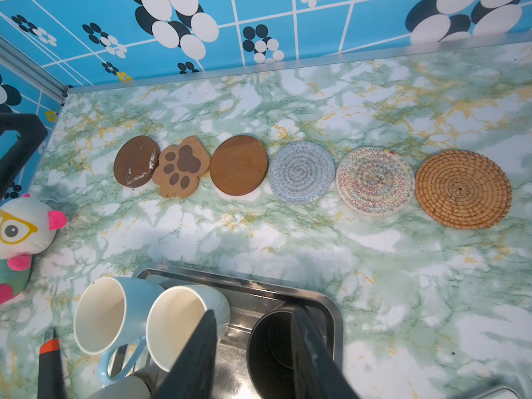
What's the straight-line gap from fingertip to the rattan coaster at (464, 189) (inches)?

I'd put it at 14.5 in.

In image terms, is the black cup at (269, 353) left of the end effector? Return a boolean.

false

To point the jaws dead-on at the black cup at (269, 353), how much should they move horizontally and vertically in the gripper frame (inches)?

Shift 1.1 in to the right and 8.6 in down.

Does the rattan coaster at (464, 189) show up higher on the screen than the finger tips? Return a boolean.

True.

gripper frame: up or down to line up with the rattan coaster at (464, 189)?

You'd move down.

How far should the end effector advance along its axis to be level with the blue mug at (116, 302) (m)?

The blue mug at (116, 302) is 0.173 m ahead.

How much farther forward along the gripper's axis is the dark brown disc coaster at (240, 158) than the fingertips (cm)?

33.1 cm.

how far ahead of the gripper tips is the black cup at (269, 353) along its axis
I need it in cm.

About 11.3 cm along the axis.

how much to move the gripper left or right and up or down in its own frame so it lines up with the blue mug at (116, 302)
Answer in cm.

In gripper coordinates, pointing the fingers straight at the blue mug at (116, 302) calls for a shift of 20.3 cm to the left and 20.3 cm down.

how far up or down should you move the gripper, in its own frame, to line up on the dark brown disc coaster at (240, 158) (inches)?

Move 1.5 in down.

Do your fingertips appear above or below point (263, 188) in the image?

The fingertips appear below point (263, 188) in the image.

